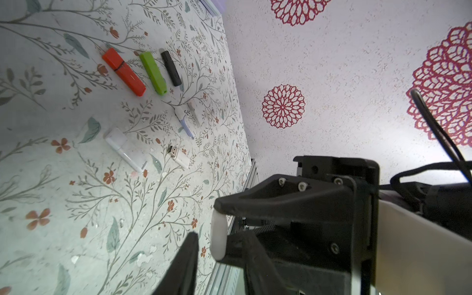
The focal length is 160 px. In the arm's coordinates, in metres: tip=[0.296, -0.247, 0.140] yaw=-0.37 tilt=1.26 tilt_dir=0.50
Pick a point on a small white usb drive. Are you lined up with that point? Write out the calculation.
Small white usb drive: pixel (218, 237)
Where the gripper would land if lowered straight down: (214, 238)
Error right in the picture ≈ 0.002 m
Error up in the picture ≈ 0.000 m
Picture right, in the arm's axes = (cos(yaw), sin(yaw)) = (cos(-0.37), sin(-0.37)) = (0.932, -0.362)
Picture up, in the arm's axes = (-sin(yaw), cos(yaw)) = (0.362, 0.932)
Move = error right * picture right + error up * picture up = 0.002 * (0.932, -0.362) + 0.000 * (0.362, 0.932) = (0.002, -0.001) m
Goal = tip + move = (0.296, -0.247) + (0.002, -0.001) = (0.298, -0.248) m
Length of the move = sqrt(0.002^2 + (-0.001)^2) = 0.002 m
Lined up (within 0.02 m)? 0.002 < 0.02, so yes
